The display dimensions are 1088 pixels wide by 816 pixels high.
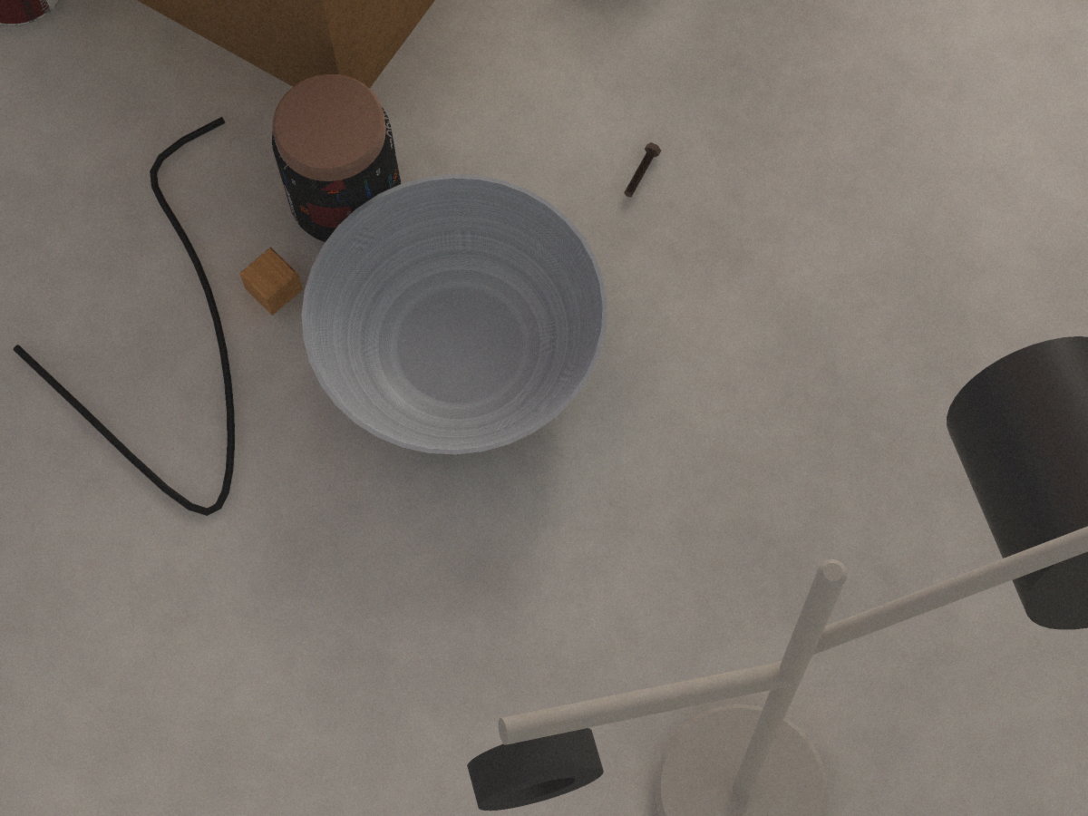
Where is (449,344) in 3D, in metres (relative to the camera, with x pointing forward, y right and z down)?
(1.280, -0.061, -0.041)

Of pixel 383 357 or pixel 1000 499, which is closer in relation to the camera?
pixel 1000 499

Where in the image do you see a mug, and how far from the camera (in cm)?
[1032, 465], 84.2 cm

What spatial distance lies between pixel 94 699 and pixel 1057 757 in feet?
1.893

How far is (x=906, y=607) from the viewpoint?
83.2 centimetres

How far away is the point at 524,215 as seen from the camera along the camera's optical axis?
126.9 cm

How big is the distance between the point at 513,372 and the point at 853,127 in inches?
11.32

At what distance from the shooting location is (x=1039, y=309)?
1.286 metres

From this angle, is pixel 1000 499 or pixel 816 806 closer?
pixel 1000 499

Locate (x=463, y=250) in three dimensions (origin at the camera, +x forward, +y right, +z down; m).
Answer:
(1.292, -0.052, -0.102)

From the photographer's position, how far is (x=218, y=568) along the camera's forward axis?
123.3 cm

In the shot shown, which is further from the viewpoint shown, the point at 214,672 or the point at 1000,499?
the point at 214,672

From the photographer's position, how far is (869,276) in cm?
129.7

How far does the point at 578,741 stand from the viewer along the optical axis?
0.879 metres

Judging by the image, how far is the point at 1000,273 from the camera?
1.296 meters

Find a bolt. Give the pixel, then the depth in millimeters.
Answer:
(642,168), 1320 millimeters

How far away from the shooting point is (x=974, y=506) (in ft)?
4.067

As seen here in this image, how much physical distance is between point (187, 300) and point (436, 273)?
16.3 cm

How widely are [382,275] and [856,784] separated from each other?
0.435 metres
